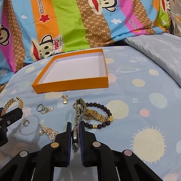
(1) Is the camera more than 6 cm away from the silver watch at (79, 117)?
[A] Yes [B] No
Solution: A
(2) What's the z-distance of the empty orange box at (71, 86) from the camera?
[A] 12 cm [B] 3 cm [C] 5 cm [D] 25 cm
Solution: D
(3) Along the viewing direction, how far away is pixel (78, 74)?
[A] 31 cm [B] 21 cm
Solution: A
(4) distance from camera to pixel (92, 114)?
[A] 12 cm [B] 18 cm [C] 9 cm
Solution: B
(5) Find the depth of pixel (98, 35).
[A] 104 cm [B] 34 cm [C] 50 cm [D] 72 cm
Solution: C
